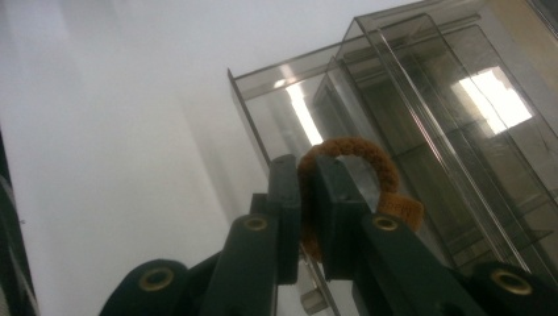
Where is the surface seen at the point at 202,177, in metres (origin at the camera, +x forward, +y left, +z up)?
(0.230, 0.062, -0.015)

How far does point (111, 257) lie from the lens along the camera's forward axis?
0.20m

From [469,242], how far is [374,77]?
0.11 metres

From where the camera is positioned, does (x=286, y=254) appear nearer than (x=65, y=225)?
Yes

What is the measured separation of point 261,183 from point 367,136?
3.62 inches

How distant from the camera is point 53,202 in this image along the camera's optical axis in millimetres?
210

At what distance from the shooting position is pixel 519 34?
338 millimetres

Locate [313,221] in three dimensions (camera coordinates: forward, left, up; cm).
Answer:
(9.4, -1.2, -2.1)

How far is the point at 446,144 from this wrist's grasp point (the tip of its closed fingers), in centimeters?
9.0

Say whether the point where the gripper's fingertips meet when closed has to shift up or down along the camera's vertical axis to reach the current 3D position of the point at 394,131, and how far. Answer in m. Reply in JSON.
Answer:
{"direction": "up", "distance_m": 0.023}

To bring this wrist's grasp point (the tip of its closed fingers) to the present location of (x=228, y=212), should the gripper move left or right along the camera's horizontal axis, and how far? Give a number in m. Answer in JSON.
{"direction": "left", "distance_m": 0.048}

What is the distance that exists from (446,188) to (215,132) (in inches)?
6.89

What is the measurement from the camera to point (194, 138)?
0.786 ft

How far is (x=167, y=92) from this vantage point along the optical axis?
0.25 metres

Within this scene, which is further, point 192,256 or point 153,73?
point 153,73

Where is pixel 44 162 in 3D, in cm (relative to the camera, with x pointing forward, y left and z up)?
(21.7, 18.0, -0.4)

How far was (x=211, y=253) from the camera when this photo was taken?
21.4 centimetres

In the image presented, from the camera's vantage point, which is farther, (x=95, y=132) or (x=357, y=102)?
(x=95, y=132)

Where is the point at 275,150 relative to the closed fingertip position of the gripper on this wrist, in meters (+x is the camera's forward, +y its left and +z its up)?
(0.134, 0.011, 0.013)

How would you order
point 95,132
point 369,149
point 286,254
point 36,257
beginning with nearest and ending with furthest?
1. point 286,254
2. point 369,149
3. point 36,257
4. point 95,132

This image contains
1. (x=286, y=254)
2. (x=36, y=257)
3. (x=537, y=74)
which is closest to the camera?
(x=286, y=254)

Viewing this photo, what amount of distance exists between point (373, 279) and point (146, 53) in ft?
0.88

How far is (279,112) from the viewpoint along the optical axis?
0.26m

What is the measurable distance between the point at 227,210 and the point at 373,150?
14.4cm

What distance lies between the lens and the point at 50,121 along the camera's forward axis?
0.746ft

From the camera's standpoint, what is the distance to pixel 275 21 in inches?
11.39

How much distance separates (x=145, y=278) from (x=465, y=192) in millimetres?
149
